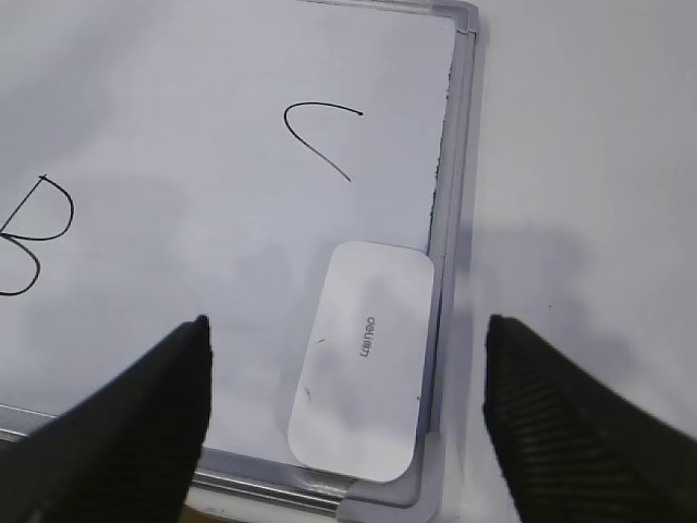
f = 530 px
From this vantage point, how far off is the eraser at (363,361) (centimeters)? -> 27.3 cm.
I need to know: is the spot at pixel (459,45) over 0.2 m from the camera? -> Yep.
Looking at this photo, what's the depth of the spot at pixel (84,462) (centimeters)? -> 6.8 cm.
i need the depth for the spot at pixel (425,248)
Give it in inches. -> 13.9 in.
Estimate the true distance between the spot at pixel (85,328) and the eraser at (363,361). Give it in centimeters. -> 17.0 cm.
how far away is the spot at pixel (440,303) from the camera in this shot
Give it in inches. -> 13.0 in.
